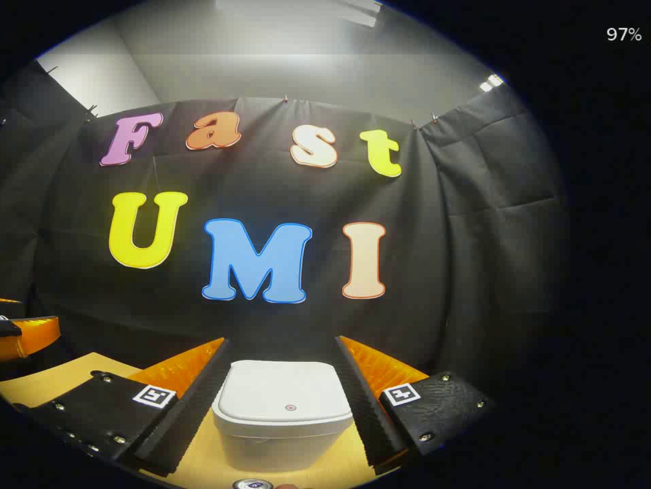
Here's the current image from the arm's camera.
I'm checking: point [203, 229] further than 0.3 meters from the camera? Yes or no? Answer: Yes
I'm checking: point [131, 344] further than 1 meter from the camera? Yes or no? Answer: No
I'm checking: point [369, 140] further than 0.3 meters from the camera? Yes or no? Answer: Yes
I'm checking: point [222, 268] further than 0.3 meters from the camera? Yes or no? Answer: Yes
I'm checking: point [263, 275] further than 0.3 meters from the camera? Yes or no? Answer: Yes
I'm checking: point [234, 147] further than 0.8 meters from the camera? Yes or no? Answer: No
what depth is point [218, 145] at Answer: Point [218, 145] sits about 0.60 meters away.
